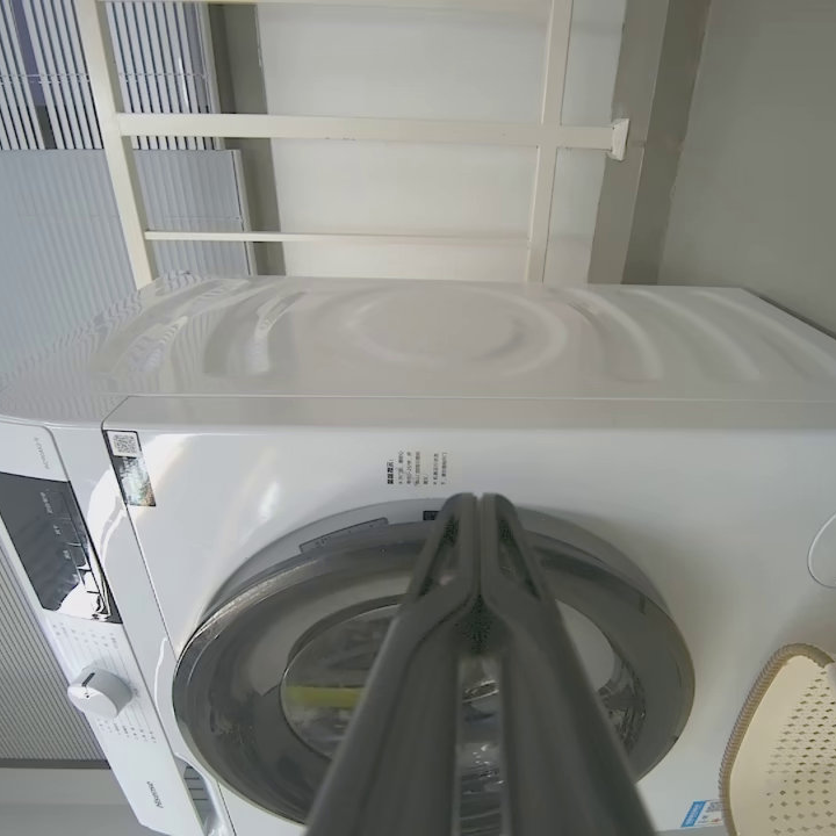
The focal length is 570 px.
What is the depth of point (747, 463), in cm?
42.0
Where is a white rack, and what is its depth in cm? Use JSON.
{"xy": [547, 135], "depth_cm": 102.2}
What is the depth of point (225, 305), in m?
0.602
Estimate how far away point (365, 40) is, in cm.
100.4
